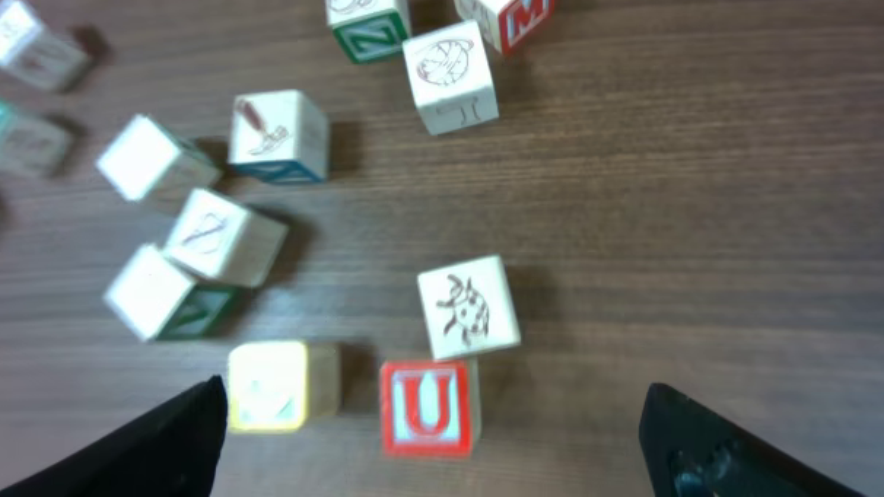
The green-lettered cube at x=368, y=2: move left or right to align with the gripper?
Options: right | left
=> right
Relative to the pale wooden cube at x=445, y=54, is the yellowish cube at x=283, y=378 on the left or the right in the image?
Options: left | right
=> left
If we drive the gripper forward 0.1m, do the fingertips stop short of the point where they'd be even with the yellowish cube at x=283, y=378?
Options: Yes | No
=> No
Toward the yellowish cube at x=283, y=378 in the image: is the green-lettered cube at x=368, y=2 moved up or down?
Options: down | up
=> down
